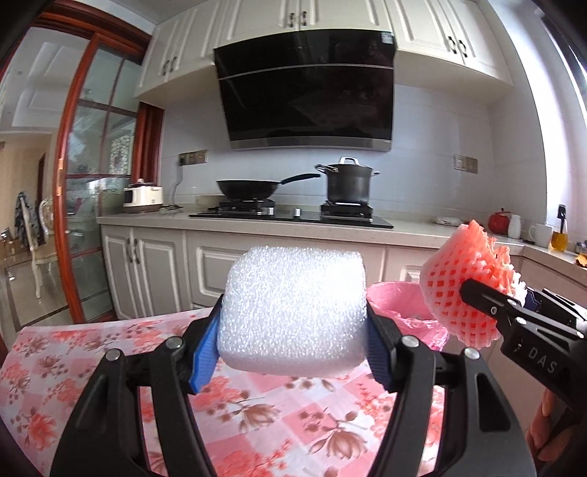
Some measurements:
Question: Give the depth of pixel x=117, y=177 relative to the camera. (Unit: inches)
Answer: Estimated at 50 in.

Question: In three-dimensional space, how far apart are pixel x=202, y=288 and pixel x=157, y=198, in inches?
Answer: About 33 in.

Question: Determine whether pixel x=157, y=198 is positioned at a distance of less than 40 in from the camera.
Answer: Nope.

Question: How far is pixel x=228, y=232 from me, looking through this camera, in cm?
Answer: 77 cm or so.

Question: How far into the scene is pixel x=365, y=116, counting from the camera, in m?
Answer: That's 0.96 m.

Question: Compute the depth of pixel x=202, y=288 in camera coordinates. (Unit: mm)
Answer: Somewhere near 876 mm.

